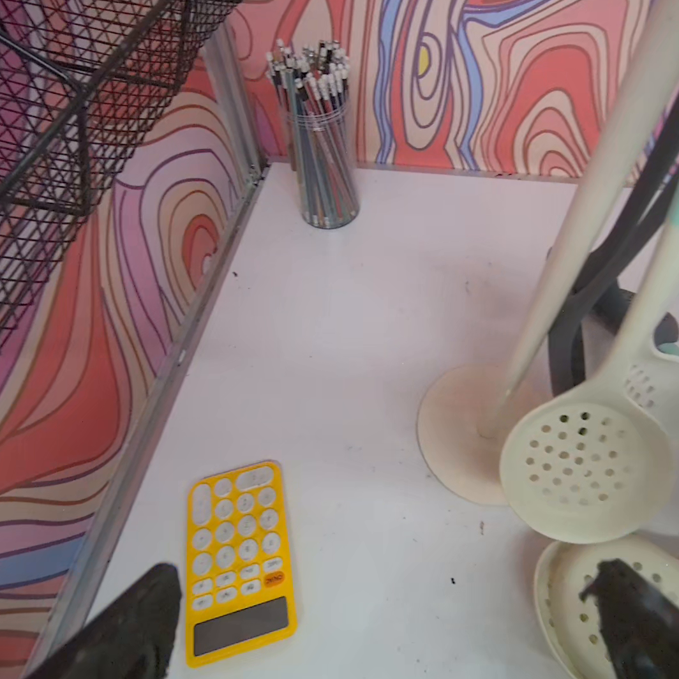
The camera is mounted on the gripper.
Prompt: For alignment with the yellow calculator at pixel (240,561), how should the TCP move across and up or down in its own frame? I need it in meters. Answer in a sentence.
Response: The in-plane displacement from the gripper axis to the yellow calculator at pixel (240,561) amounts to 0.123 m to the left and 0.227 m down.

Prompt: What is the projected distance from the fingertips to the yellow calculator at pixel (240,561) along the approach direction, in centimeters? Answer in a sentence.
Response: Along the tool axis, the yellow calculator at pixel (240,561) sits beyond the tool tip by 18.4 cm.

